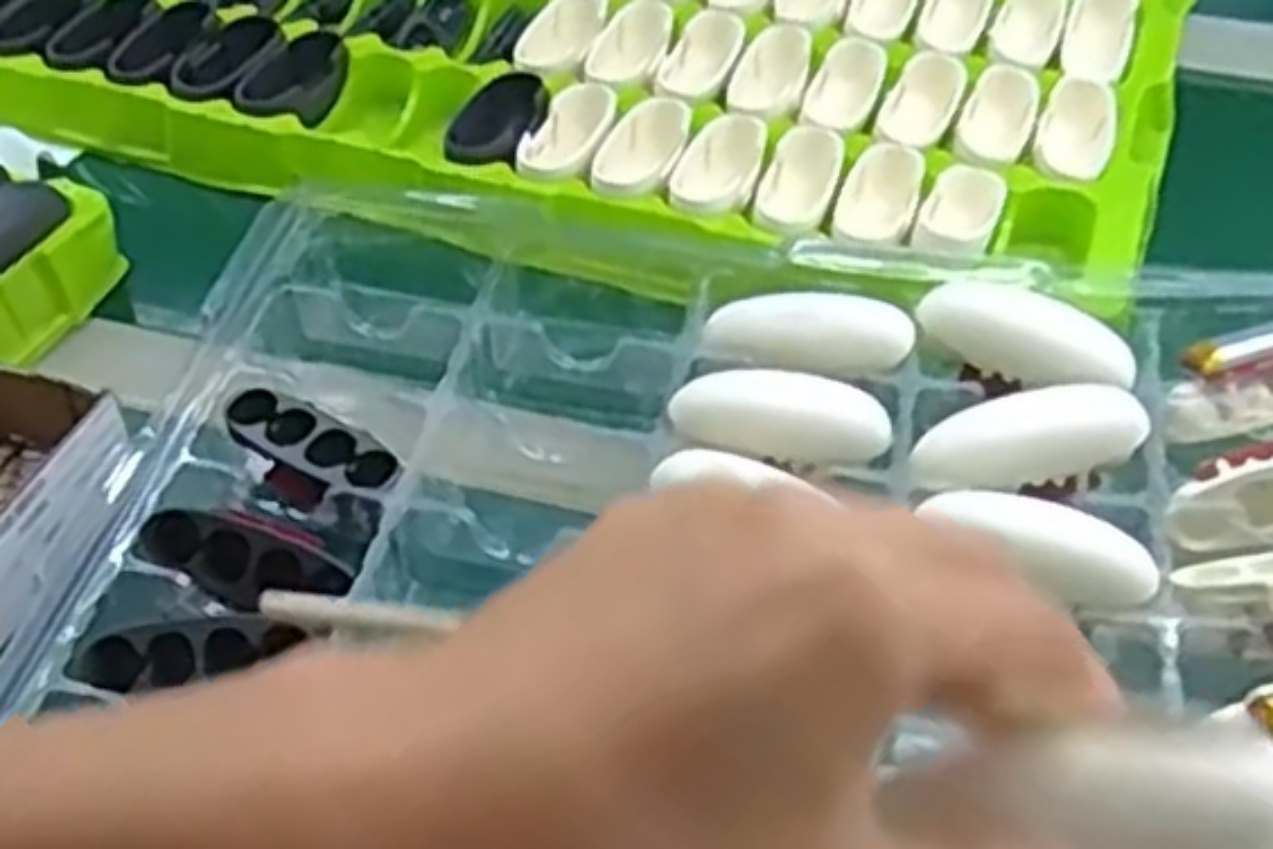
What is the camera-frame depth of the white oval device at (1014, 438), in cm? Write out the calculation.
Edges: (909, 458), (1151, 425)
Real size across the view ≈ 7.2 cm
Size in the image = √((1151 − 909)² + (458 − 425)²) = 244 px
Focal length ≈ 1410 px
Distance from the camera = focal length × real size / size in the image = 1410 × 7.2 / 244 = 41.6 cm
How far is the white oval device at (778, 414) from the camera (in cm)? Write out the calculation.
Edges: (673, 394), (890, 446)
Real size across the view ≈ 6.7 cm
Size in the image = √((890 − 673)² + (446 − 394)²) = 223 px
Distance from the camera = focal length × real size / size in the image = 1410 × 6.7 / 223 = 42.4 cm
